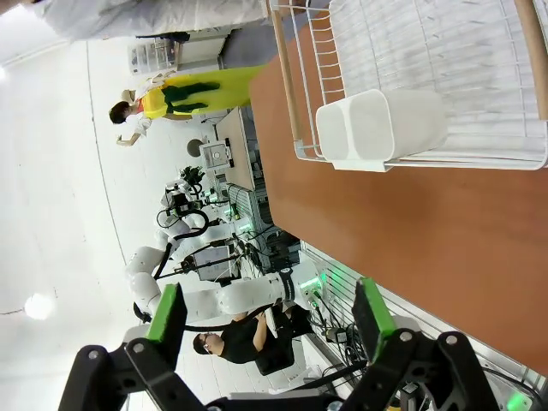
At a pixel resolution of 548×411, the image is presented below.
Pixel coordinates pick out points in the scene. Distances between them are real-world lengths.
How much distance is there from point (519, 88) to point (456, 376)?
33.2cm

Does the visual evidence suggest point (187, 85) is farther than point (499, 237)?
Yes

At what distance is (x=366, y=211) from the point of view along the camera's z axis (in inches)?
24.44

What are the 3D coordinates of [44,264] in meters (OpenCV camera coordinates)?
(-4.544, 1.049, 4.844)

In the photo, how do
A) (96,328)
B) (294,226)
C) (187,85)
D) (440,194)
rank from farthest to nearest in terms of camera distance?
1. (96,328)
2. (187,85)
3. (294,226)
4. (440,194)

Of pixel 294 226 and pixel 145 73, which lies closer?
pixel 294 226

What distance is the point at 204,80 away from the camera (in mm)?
2901

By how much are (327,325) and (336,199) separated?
0.666m

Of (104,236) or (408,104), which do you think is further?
(104,236)

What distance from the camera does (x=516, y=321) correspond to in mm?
296

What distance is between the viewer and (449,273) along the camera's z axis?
41.9cm

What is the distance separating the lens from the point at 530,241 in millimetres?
273

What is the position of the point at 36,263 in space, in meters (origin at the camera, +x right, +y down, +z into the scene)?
(-4.708, 1.035, 4.770)

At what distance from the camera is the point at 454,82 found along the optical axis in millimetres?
335

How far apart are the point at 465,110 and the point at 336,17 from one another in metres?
0.353

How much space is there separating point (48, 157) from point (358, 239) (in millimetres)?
6019

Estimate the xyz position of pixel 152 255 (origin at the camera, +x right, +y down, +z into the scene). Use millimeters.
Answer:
(-488, 179, 1169)

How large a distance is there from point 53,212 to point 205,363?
397.4 centimetres

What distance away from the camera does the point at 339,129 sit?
371mm

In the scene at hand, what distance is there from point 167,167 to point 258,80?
16.322 ft

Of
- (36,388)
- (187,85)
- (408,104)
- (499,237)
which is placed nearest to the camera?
(408,104)

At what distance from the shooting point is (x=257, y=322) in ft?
9.364

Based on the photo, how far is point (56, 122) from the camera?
4.583 meters
